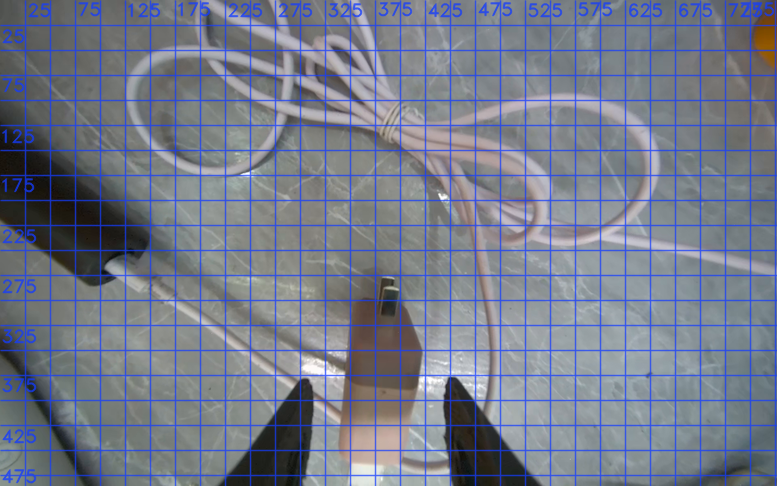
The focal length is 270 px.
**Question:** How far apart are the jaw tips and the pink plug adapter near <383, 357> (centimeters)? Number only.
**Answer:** 1.1

